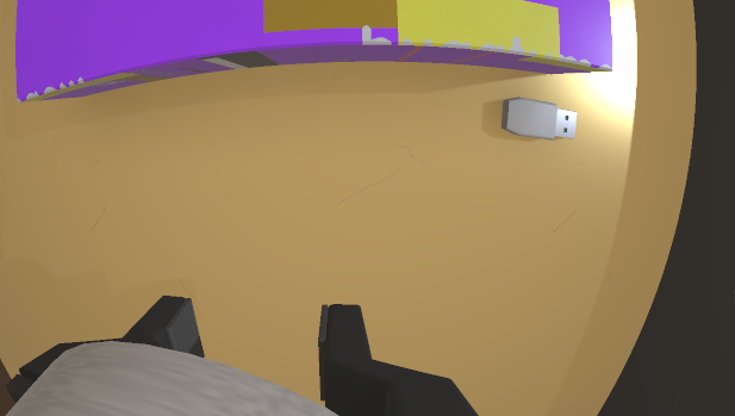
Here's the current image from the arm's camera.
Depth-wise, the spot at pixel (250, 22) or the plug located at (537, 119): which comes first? The spot at pixel (250, 22) is the nearer one.
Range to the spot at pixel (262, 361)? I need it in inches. Looks like 6.5 inches.
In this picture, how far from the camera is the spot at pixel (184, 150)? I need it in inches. About 5.1 inches from the camera.
